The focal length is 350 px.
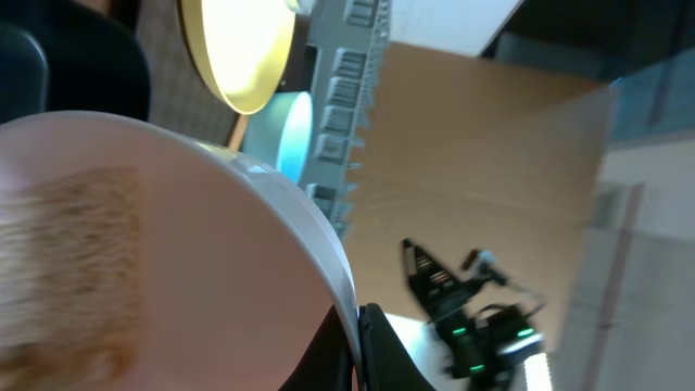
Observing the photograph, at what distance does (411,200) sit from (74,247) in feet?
3.183

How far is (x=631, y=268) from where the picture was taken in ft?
4.907

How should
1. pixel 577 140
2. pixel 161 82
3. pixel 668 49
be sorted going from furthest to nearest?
pixel 668 49, pixel 577 140, pixel 161 82

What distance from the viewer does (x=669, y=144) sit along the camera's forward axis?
1.408 meters

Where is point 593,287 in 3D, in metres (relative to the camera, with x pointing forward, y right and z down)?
(1.532, 1.067, 0.399)

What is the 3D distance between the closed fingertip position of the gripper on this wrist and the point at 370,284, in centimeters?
101.5

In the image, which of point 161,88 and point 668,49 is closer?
point 161,88

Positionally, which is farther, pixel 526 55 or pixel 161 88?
pixel 526 55

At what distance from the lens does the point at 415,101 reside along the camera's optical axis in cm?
103.6

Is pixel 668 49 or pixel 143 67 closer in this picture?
pixel 143 67

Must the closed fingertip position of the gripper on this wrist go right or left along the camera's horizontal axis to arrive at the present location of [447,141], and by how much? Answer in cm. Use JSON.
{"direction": "right", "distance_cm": 28.7}

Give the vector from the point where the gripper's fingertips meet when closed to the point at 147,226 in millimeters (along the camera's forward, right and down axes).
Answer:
(38, -76, -22)

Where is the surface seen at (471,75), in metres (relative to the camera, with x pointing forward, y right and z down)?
(1.018, 0.352, -0.350)

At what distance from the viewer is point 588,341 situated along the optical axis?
61.24 inches

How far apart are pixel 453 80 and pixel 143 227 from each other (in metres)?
1.028

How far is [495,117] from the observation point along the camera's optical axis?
101.5 cm

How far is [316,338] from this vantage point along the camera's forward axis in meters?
0.072

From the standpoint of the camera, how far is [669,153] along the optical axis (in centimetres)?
141.1

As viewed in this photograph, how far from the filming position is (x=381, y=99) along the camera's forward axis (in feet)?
3.430

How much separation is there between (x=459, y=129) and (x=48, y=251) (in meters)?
1.025

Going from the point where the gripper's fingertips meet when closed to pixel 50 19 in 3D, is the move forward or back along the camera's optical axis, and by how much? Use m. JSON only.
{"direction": "forward", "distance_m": 0.038}

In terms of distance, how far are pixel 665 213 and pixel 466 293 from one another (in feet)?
4.936

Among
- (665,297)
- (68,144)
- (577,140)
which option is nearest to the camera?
(68,144)

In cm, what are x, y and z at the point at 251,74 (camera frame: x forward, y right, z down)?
(34.7, -9.7, -12.0)

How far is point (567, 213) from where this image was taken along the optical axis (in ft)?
3.301

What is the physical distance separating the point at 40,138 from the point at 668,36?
1.695 metres

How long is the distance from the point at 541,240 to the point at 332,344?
3.626ft
